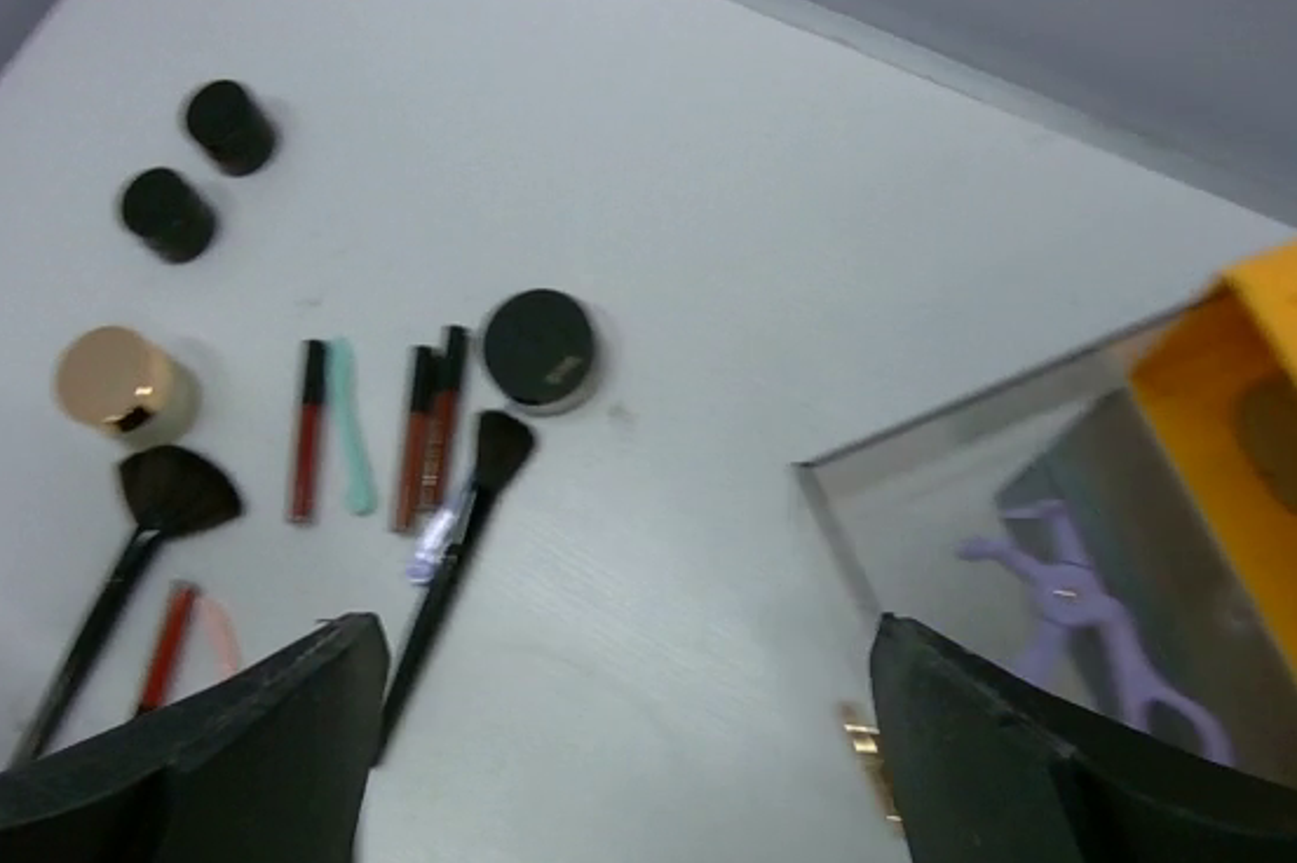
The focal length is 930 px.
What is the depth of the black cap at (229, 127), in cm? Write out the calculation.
Actual size ≈ 3.9 cm
Opposite edges: (205, 148), (257, 104)
Size in the image = √((257 − 205)² + (148 − 104)²) = 68 px
Distance = focal length × actual size / size in the image = 930 × 3.9 / 68 = 53.3 cm
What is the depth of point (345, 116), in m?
0.556
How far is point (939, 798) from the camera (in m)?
0.117
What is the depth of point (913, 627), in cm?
13.4
